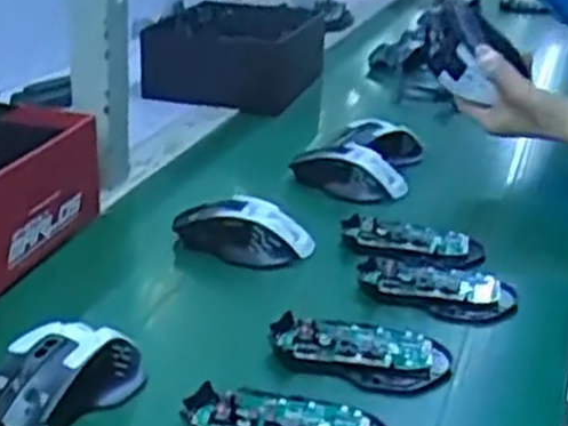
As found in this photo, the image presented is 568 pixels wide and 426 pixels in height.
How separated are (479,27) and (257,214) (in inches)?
10.75

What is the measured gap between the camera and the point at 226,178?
90.5 cm

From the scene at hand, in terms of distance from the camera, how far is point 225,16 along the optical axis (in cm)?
111.9

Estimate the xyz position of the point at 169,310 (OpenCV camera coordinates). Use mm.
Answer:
(-88, 75, 700)

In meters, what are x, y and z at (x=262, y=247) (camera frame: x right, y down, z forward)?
(-0.017, 0.027, 0.720)

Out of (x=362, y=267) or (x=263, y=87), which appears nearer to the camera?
(x=362, y=267)

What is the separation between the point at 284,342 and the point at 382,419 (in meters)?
0.093

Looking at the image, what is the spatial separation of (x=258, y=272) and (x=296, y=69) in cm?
45.4

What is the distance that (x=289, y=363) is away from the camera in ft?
1.949

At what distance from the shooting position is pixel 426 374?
0.588 metres

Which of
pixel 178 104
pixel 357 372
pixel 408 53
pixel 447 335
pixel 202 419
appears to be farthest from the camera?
pixel 408 53

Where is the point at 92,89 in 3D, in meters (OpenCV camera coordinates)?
(-0.168, -0.108, 0.796)

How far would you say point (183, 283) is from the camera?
0.711 metres

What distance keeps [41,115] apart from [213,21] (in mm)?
408

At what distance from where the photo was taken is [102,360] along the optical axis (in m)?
0.542

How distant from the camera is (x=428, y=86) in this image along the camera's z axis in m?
1.179

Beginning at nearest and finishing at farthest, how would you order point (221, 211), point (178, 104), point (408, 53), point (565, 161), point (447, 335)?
point (447, 335) < point (221, 211) < point (565, 161) < point (178, 104) < point (408, 53)

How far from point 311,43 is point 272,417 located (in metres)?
0.676

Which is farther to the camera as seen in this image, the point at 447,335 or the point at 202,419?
the point at 447,335

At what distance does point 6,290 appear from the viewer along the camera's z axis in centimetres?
66.3

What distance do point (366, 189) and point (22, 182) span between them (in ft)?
1.089

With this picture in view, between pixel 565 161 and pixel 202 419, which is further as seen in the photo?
pixel 565 161

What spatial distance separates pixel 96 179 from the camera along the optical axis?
779 millimetres
